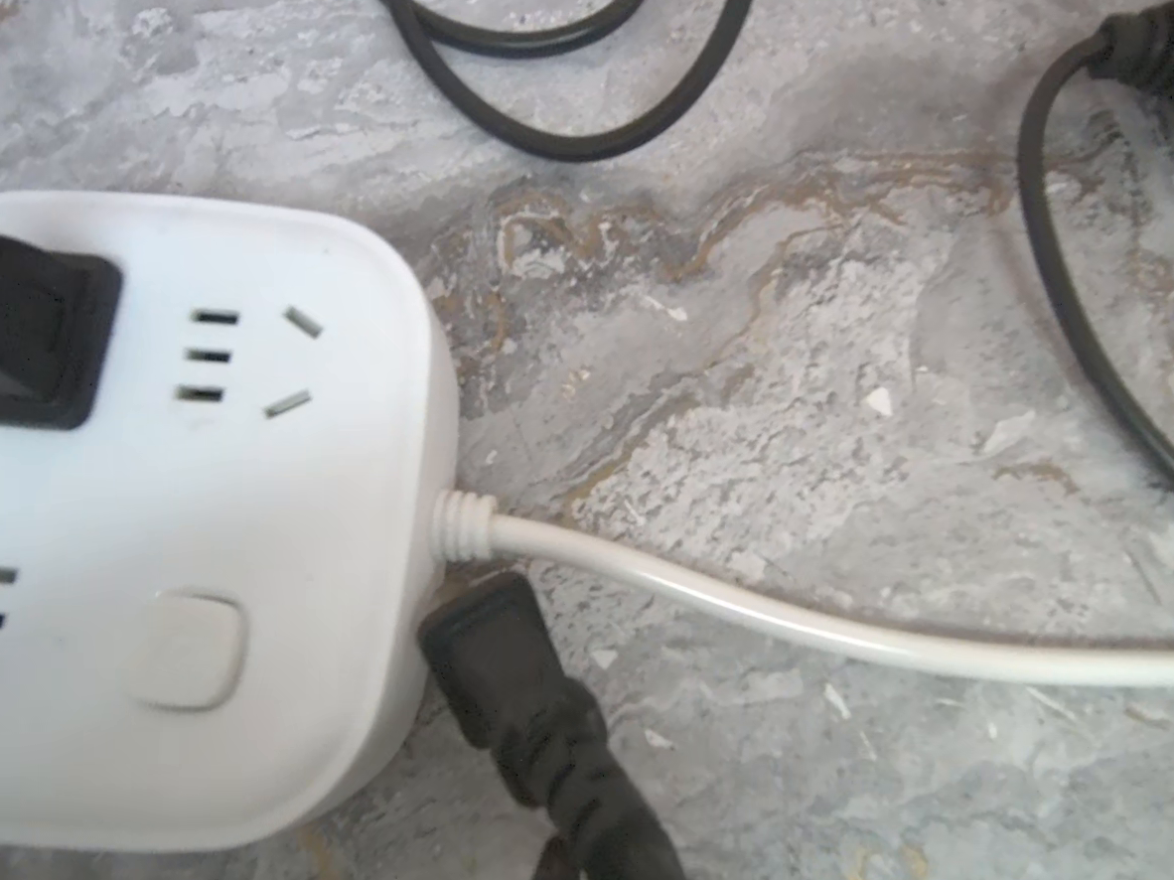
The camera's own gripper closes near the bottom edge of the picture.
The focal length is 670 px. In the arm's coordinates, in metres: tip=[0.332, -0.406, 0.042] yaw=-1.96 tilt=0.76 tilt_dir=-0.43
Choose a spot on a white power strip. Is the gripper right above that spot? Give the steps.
White power strip: at (83, 533)
Going straight down, the gripper lands at: (607, 861)
Gap right in the image ≈ -0.077 m
Gap up in the image ≈ 0.043 m
Image right, in the arm's axes = (cos(yaw), sin(yaw)) = (cos(-1.96), sin(-1.96)) = (-0.379, -0.925)
Image up, in the arm's axes = (-sin(yaw), cos(yaw)) = (0.925, -0.379)
Move = gap right × image right + gap up × image up = -0.077 × (-0.379, -0.925) + 0.043 × (0.925, -0.379) = (0.069, 0.055) m
Target = tip + move = (0.332, -0.406) + (0.069, 0.055) = (0.401, -0.351) m
Distance to move = √(0.069² + 0.055²) = 0.088 m
Lined up (within 0.02 m)? 0.088 ≥ 0.02, so no
